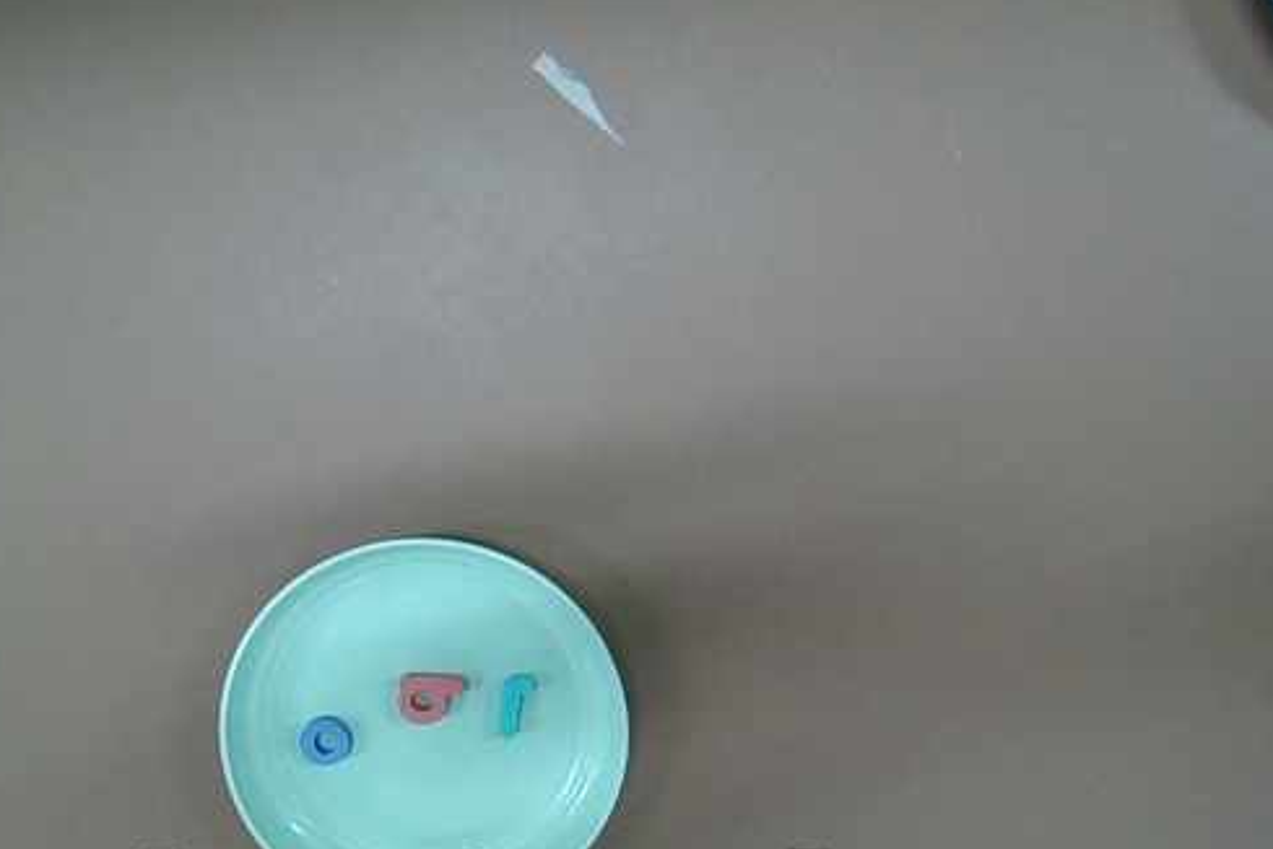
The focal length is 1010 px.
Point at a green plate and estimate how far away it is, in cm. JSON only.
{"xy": [445, 821], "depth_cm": 52.0}
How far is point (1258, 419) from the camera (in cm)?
49.9
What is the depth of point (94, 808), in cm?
52.1
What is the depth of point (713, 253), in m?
0.483
